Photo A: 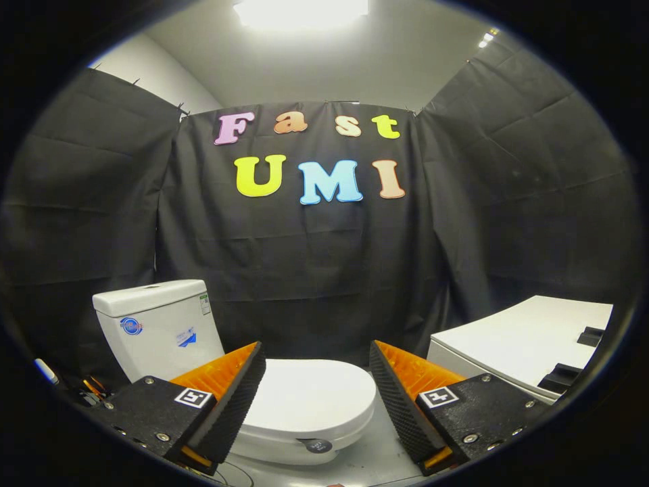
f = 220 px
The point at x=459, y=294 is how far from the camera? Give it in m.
0.874 metres
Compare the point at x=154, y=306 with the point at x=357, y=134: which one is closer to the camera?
the point at x=154, y=306
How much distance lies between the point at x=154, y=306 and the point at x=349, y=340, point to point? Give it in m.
1.083 metres
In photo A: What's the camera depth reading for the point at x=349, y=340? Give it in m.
1.169 metres
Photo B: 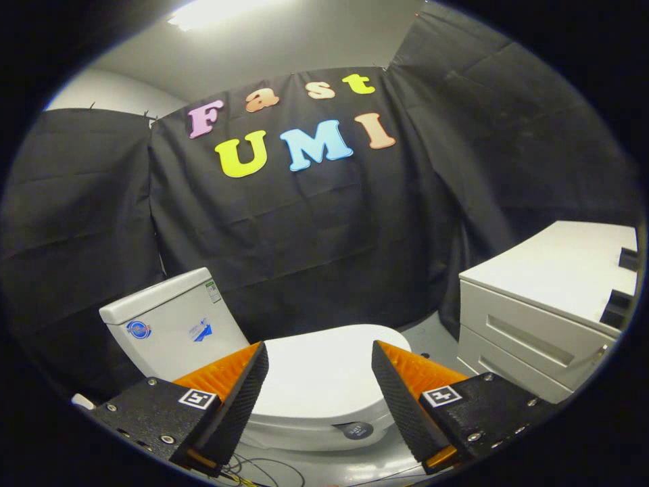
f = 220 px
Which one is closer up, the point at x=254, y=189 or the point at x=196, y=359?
the point at x=196, y=359
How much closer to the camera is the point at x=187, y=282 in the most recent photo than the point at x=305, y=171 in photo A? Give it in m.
0.773 metres
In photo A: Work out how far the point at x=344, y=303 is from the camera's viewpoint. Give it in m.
1.189 metres
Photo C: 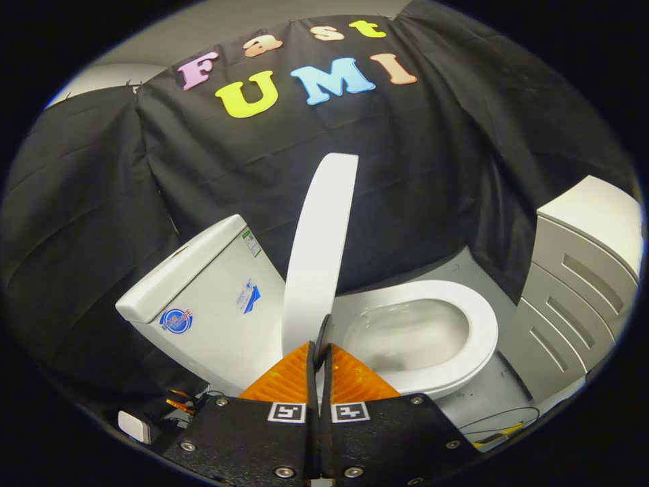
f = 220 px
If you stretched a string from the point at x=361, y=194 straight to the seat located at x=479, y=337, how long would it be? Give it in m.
0.908 metres
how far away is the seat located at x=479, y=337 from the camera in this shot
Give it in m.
0.288 metres
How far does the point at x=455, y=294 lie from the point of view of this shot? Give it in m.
0.417 metres
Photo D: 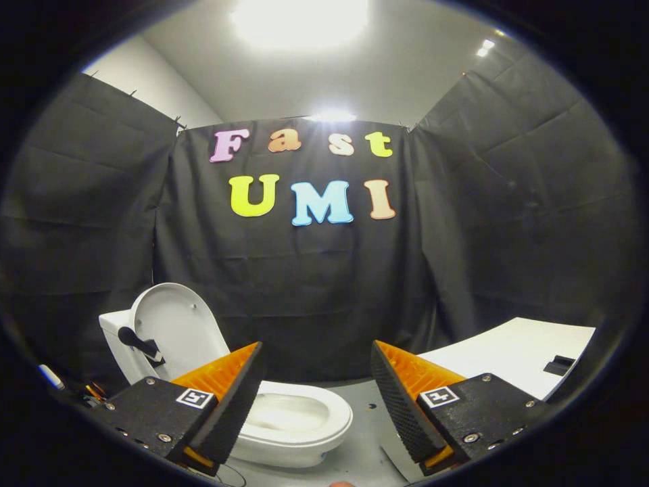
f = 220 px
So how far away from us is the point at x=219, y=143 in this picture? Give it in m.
1.381 metres
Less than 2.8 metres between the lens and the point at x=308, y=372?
yes
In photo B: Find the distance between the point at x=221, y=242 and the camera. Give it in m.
1.149 metres
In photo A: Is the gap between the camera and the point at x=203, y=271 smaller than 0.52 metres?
no
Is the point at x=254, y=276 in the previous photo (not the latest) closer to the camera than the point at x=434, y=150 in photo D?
yes
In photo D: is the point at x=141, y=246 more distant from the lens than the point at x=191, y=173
no
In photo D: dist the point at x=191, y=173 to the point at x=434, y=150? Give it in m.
1.656 metres
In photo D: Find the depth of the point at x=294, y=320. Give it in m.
1.183 metres
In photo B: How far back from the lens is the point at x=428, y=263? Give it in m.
1.175 metres
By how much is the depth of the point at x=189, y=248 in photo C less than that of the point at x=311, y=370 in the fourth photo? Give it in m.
0.797 metres
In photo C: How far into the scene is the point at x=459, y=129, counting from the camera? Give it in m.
0.824 metres
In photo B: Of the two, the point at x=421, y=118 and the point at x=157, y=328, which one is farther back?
the point at x=421, y=118
